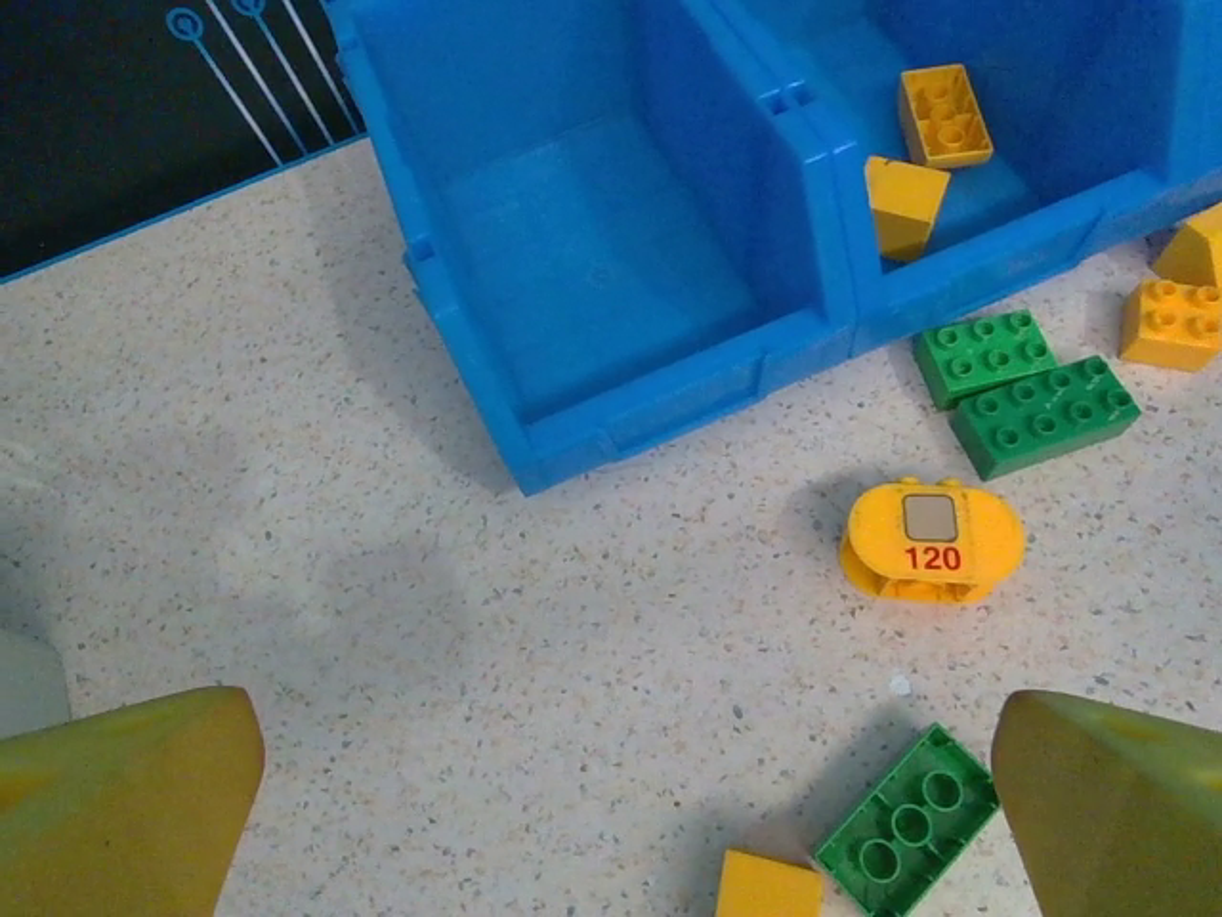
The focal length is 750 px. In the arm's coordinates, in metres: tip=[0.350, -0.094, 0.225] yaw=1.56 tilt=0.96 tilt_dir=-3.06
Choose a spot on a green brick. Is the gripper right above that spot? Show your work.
Green brick: at (1037, 419)
Going straight down, the gripper lands at: (693, 806)
Offset right in the picture ≈ 0.147 m
Offset up in the picture ≈ 0.143 m
Picture right, in the arm's axes = (cos(yaw), sin(yaw)) = (cos(1.56), sin(1.56)) = (0.011, 1.000)
Picture up, in the arm's axes = (-sin(yaw), cos(yaw)) = (-1.000, 0.011)
Move = offset right × picture right + offset up × picture up = 0.147 × (0.011, 1.000) + 0.143 × (-1.000, 0.011) = (-0.141, 0.149) m
Target = tip + move = (0.350, -0.094) + (-0.141, 0.149) = (0.209, 0.055) m
Length of the move = √((-0.141)² + 0.149²) = 0.205 m
Lined up (within 0.02 m)? 0.205 ≥ 0.02, so no
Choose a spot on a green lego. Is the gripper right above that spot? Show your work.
Green lego: at (936, 801)
Going straight down, the gripper lands at: (693, 806)
Offset right in the picture ≈ 0.085 m
Offset up in the picture ≈ 0.001 m
Picture right, in the arm's axes = (cos(yaw), sin(yaw)) = (cos(1.56), sin(1.56)) = (0.011, 1.000)
Picture up, in the arm's axes = (-sin(yaw), cos(yaw)) = (-1.000, 0.011)
Move = offset right × picture right + offset up × picture up = 0.085 × (0.011, 1.000) + 0.001 × (-1.000, 0.011) = (0.000, 0.085) m
Target = tip + move = (0.350, -0.094) + (0.000, 0.085) = (0.350, -0.009) m
Length of the move = √(0.000² + 0.085²) = 0.085 m
Lined up (within 0.02 m)? 0.085 ≥ 0.02, so no
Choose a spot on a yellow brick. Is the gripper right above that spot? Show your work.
Yellow brick: at (1173, 319)
Going straight down, the gripper lands at: (693, 806)
Offset right in the picture ≈ 0.212 m
Offset up in the picture ≈ 0.186 m
Picture right, in the arm's axes = (cos(yaw), sin(yaw)) = (cos(1.56), sin(1.56)) = (0.011, 1.000)
Picture up, in the arm's axes = (-sin(yaw), cos(yaw)) = (-1.000, 0.011)
Move = offset right × picture right + offset up × picture up = 0.212 × (0.011, 1.000) + 0.186 × (-1.000, 0.011) = (-0.184, 0.214) m
Target = tip + move = (0.350, -0.094) + (-0.184, 0.214) = (0.166, 0.120) m
Length of the move = √((-0.184)² + 0.214²) = 0.282 m
Lined up (within 0.02 m)? 0.282 ≥ 0.02, so no
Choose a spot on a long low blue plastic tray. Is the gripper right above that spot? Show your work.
Long low blue plastic tray: at (625, 180)
Going straight down, the gripper lands at: (693, 806)
Offset right in the picture ≈ -0.025 m
Offset up in the picture ≈ 0.317 m
Picture right, in the arm's axes = (cos(yaw), sin(yaw)) = (cos(1.56), sin(1.56)) = (0.011, 1.000)
Picture up, in the arm's axes = (-sin(yaw), cos(yaw)) = (-1.000, 0.011)
Move = offset right × picture right + offset up × picture up = -0.025 × (0.011, 1.000) + 0.317 × (-1.000, 0.011) = (-0.317, -0.022) m
Target = tip + move = (0.350, -0.094) + (-0.317, -0.022) = (0.033, -0.116) m
Length of the move = √((-0.317)² + (-0.022)²) = 0.318 m
Lined up (within 0.02 m)? 0.318 ≥ 0.02, so no
